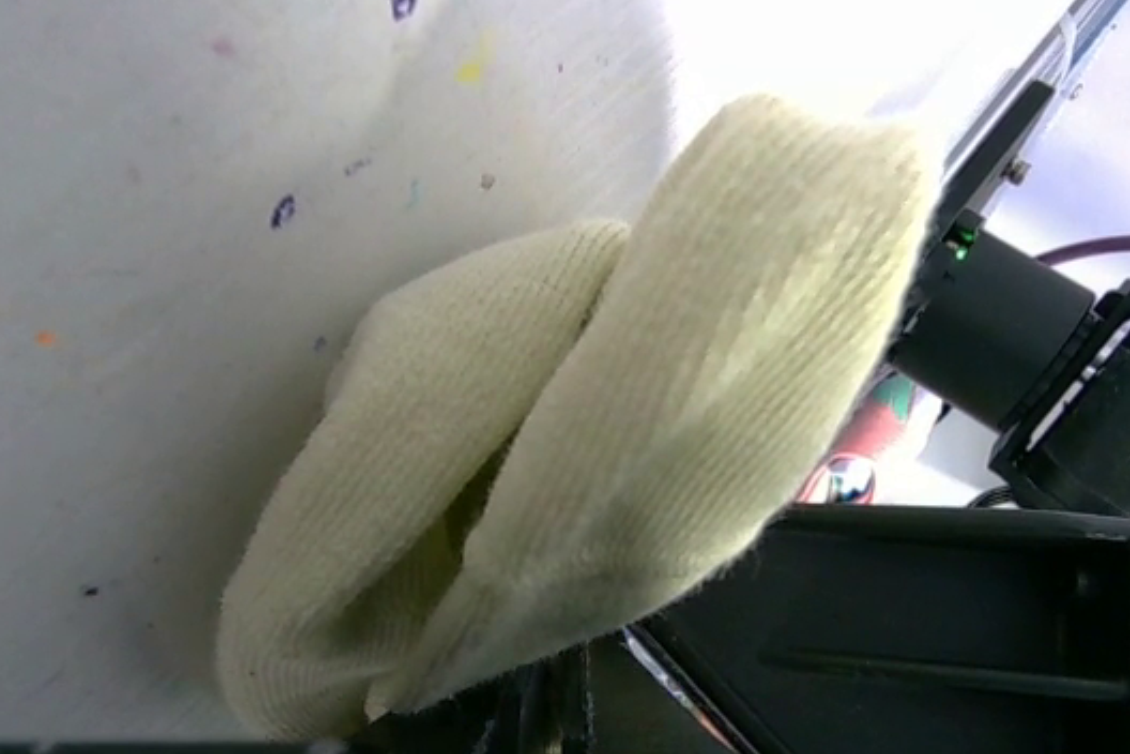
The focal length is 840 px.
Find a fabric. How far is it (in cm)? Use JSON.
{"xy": [653, 386], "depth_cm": 5.7}
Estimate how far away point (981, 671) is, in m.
0.121
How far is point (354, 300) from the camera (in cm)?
6.5
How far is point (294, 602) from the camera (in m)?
0.065
